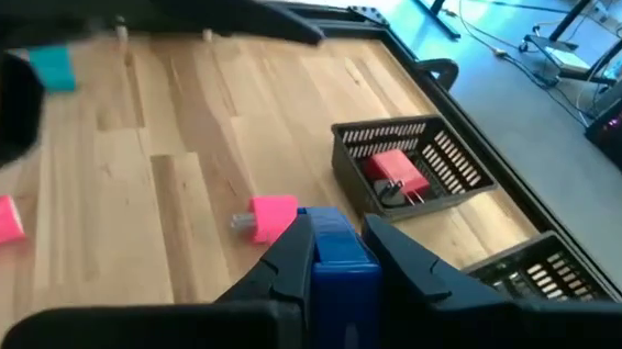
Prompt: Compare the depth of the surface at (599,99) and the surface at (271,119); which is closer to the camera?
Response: Going with the surface at (271,119).

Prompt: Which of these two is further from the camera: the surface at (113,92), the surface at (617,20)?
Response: It would be the surface at (617,20).

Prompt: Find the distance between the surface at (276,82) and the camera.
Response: 0.472 meters or so.

